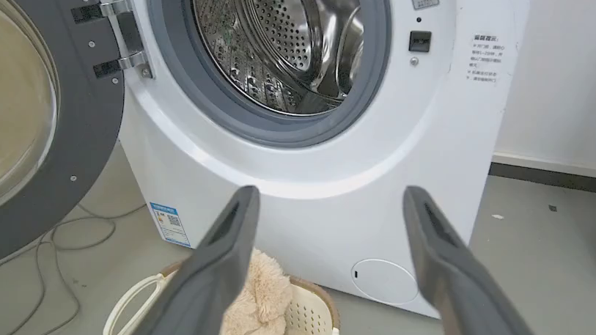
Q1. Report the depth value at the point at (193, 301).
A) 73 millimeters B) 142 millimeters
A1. A

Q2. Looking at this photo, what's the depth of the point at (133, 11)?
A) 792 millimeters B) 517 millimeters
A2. B

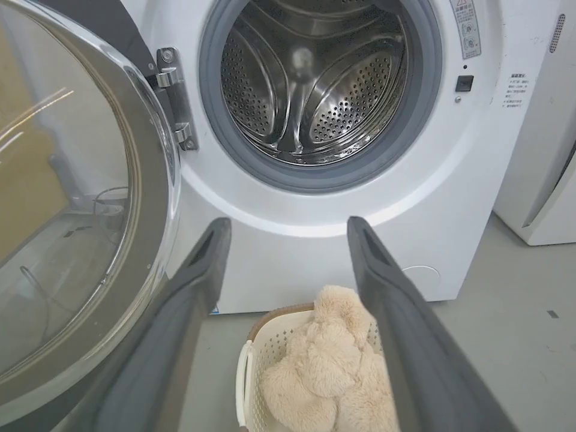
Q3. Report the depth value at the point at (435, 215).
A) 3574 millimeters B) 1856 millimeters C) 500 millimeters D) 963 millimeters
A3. C

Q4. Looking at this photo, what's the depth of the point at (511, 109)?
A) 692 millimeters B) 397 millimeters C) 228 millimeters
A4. B

